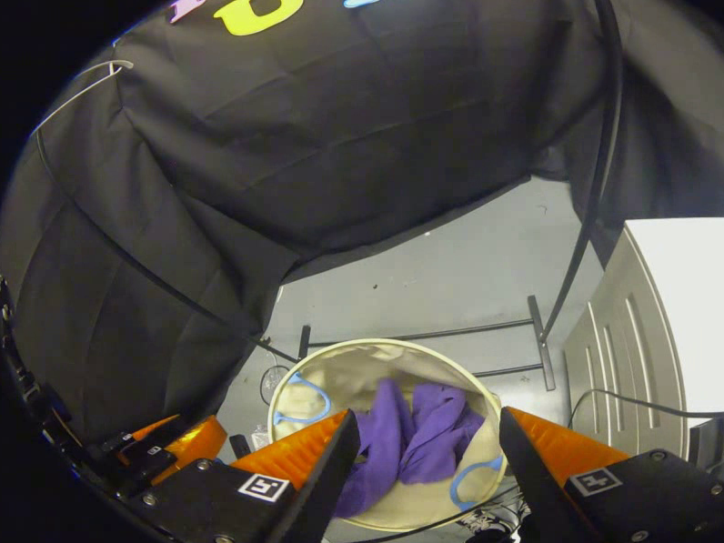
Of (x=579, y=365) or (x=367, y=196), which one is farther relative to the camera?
(x=367, y=196)

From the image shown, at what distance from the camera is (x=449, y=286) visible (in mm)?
943

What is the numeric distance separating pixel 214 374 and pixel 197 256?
556 mm

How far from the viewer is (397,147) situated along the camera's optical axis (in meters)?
0.908

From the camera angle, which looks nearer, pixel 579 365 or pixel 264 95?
pixel 579 365

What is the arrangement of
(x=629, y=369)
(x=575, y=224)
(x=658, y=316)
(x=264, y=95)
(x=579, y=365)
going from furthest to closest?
(x=575, y=224), (x=264, y=95), (x=579, y=365), (x=629, y=369), (x=658, y=316)

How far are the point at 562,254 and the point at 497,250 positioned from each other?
0.785 ft

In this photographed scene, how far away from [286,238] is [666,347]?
1204 mm

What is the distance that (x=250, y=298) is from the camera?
49.78 inches

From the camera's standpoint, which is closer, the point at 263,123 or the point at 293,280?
the point at 263,123

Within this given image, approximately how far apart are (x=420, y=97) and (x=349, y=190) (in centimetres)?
44.6

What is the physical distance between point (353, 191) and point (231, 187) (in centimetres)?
45.6

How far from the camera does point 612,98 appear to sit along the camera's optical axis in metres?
0.157

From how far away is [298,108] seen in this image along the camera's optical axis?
76.9cm

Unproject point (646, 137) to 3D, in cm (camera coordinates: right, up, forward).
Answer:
(83.6, 51.0, 48.2)

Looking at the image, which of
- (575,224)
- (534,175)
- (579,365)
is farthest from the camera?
(534,175)

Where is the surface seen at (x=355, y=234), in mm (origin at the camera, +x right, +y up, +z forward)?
(-31, 171, 1180)

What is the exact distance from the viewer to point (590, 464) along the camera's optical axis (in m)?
0.058

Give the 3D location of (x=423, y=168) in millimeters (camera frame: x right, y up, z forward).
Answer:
(206, 425, 980)

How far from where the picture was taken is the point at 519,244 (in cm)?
92.1

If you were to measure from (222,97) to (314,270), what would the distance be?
2.851ft

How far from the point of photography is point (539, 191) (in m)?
1.010

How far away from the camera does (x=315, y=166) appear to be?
939 millimetres
